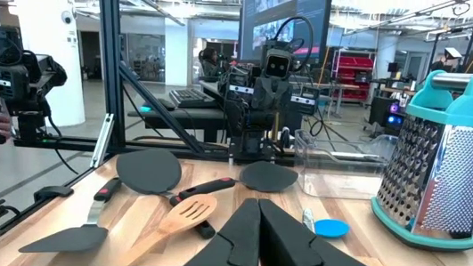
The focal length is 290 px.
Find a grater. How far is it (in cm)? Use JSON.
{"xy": [425, 201], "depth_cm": 41.7}
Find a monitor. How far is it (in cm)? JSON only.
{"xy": [265, 13], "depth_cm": 120.6}
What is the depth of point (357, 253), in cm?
41.5
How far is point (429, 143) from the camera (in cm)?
41.0
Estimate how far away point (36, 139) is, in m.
0.778
